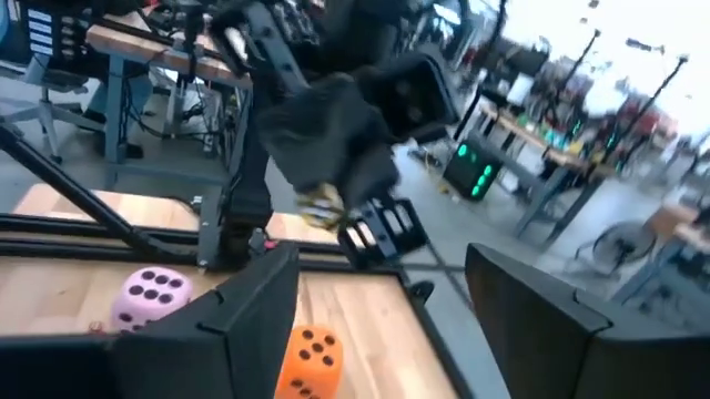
Measured at the fingertips, my distance to the small orange translucent die seen at <312, 369> is 41.8 centimetres.
